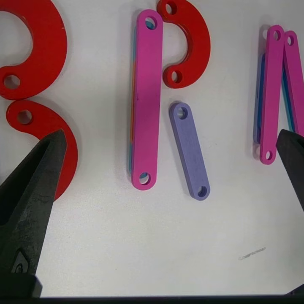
gripper opening for the short purple bar at pixel (190, 149) ... 20 mm.
the short purple bar at pixel (190, 149) span ... 88 mm.
